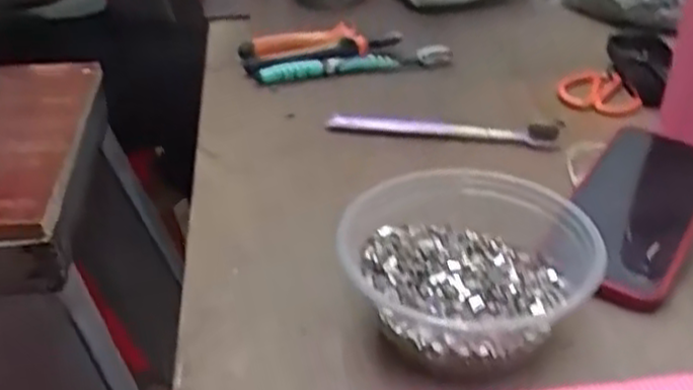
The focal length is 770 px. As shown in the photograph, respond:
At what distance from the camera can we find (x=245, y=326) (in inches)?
17.08

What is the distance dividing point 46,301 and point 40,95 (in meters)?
0.258

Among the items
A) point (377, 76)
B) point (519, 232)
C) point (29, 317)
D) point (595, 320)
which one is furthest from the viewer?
point (377, 76)

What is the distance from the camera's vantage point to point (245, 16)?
82.4 cm

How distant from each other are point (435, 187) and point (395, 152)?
16.7 cm

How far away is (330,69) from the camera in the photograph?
70.8cm

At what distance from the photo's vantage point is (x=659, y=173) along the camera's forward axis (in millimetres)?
635

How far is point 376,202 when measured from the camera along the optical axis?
0.436 metres

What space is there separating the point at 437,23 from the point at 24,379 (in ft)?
1.774

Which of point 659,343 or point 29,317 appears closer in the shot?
point 659,343

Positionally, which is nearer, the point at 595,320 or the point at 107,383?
the point at 595,320

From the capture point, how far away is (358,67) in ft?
2.337

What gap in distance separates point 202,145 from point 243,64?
0.166m

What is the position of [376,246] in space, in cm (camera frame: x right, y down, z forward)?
(1.6, 2.8, 41.9)

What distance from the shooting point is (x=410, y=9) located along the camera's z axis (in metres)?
0.845

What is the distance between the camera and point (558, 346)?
41.2cm

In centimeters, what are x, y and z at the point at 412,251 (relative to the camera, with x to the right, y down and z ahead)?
(3.6, 3.1, 42.0)

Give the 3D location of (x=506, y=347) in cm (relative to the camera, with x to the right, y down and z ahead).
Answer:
(7.9, 7.6, 37.9)

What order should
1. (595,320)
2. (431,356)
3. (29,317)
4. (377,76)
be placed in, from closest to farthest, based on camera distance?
(431,356) → (595,320) → (29,317) → (377,76)

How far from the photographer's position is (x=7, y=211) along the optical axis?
588mm

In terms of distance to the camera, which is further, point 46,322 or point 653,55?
point 653,55

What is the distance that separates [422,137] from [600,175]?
0.484 feet

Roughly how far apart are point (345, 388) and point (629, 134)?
1.096 ft
